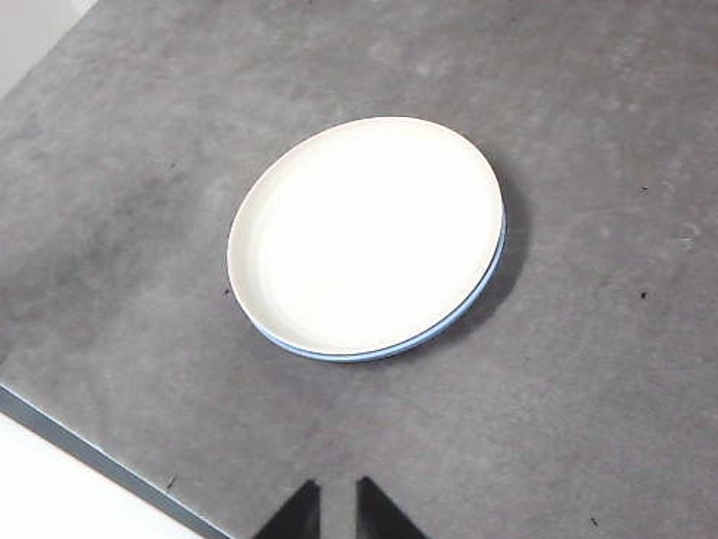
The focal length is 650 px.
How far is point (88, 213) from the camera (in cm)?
61.9
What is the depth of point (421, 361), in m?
0.429
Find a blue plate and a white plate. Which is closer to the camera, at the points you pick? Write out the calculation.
Blue plate: pixel (493, 259), depth ≈ 42.0 cm
White plate: pixel (364, 236), depth ≈ 48.9 cm
Depths: 42.0 < 48.9
Answer: blue plate
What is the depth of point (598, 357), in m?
0.393
